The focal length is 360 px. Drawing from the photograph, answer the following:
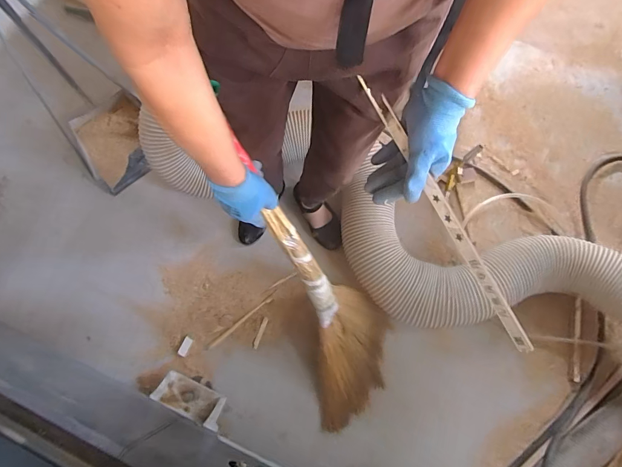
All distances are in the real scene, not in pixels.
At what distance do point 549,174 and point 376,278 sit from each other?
0.765m

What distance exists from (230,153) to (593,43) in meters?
1.840

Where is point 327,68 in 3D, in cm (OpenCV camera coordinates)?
(2.3, -25.2, 55.3)

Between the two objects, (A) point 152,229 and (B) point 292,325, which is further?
(A) point 152,229

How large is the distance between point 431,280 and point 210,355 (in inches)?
27.23

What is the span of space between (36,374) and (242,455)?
0.479m

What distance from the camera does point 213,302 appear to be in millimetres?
1121

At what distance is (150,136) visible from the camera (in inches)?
40.40

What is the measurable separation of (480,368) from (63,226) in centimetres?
145.9

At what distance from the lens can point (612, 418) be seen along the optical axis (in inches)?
40.81

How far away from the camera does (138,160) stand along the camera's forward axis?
1.288m

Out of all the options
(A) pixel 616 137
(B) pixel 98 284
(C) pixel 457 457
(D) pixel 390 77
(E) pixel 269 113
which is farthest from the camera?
(A) pixel 616 137

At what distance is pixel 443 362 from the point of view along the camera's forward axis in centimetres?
111.9

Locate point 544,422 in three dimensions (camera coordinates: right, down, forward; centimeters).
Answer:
(65.9, 53.7, 108.0)

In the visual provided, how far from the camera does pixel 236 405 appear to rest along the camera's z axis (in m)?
1.046

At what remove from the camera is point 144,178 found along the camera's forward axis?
126.5 centimetres

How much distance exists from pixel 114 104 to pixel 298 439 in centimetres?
133.2

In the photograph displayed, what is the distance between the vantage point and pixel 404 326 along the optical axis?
44.69 inches

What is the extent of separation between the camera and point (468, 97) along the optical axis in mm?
404

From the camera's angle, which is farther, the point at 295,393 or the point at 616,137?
the point at 616,137

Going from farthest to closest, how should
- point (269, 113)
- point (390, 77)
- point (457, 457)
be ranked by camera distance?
point (457, 457), point (269, 113), point (390, 77)

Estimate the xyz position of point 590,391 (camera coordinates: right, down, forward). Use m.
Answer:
(0.795, 0.451, 1.099)
